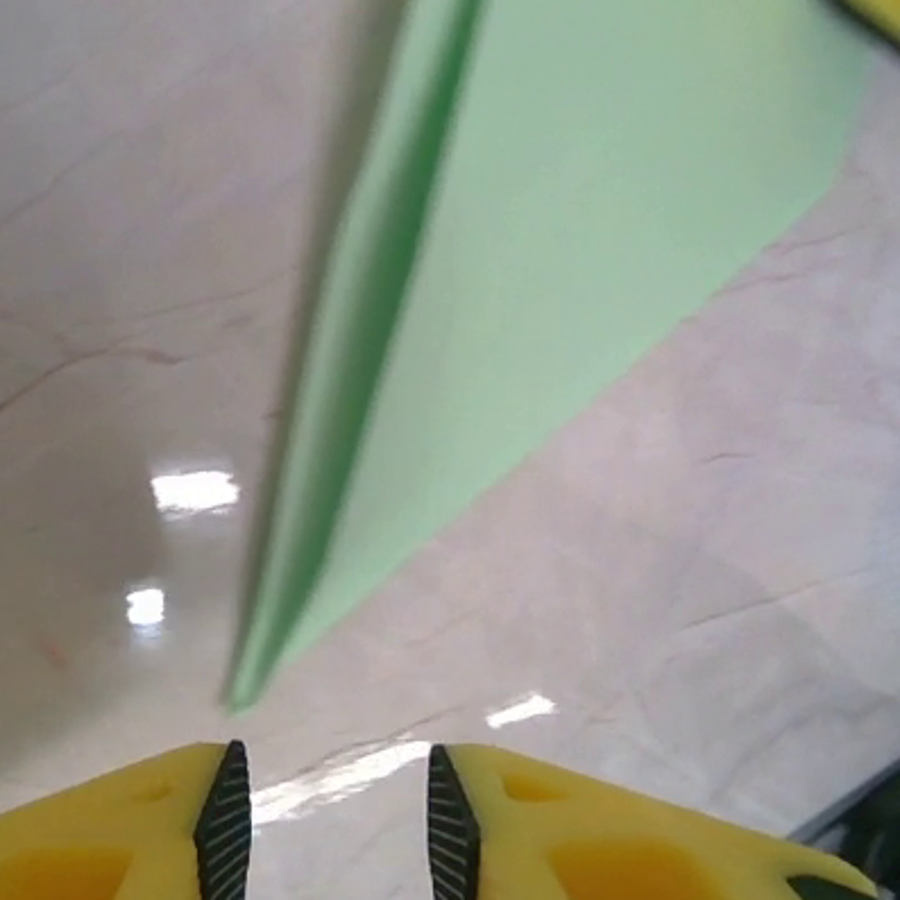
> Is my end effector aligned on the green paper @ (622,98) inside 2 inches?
No
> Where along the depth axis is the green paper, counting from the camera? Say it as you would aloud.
Five inches
